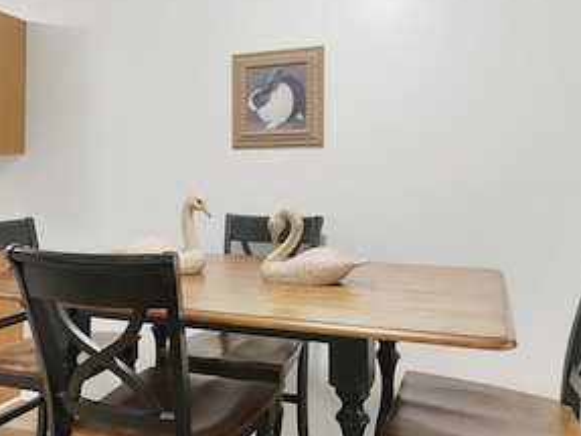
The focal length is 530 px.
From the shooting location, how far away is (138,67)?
2.82 metres

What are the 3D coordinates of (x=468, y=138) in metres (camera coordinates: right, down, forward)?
(0.75, -0.34, 2.26)

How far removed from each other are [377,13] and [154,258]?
1.77 metres

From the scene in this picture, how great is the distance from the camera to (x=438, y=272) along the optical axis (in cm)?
180

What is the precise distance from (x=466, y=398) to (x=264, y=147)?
4.87 ft

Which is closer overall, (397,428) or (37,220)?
(397,428)

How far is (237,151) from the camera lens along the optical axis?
2.65 metres

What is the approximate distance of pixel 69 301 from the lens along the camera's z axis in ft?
3.91

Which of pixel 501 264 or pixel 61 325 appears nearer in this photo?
pixel 61 325

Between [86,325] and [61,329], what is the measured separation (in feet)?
1.27

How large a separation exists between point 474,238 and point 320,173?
2.42 ft

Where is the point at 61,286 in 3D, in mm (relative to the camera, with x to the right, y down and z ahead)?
(-519, 152, 1185)

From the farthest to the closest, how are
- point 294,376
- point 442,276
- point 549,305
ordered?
point 294,376, point 549,305, point 442,276

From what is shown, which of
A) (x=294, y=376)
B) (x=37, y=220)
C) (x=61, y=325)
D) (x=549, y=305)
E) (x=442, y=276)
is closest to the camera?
(x=61, y=325)

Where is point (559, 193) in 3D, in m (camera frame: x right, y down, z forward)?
(1.08, -0.10, 2.16)

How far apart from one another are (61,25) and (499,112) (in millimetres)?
2440

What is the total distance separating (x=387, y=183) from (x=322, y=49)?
70 cm

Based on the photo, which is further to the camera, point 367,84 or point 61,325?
point 367,84

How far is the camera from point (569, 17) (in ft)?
6.93

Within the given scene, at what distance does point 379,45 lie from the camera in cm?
237

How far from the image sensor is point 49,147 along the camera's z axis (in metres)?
3.05

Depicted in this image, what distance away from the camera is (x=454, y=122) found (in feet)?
7.48

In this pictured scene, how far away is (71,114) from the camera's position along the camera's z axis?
299 cm
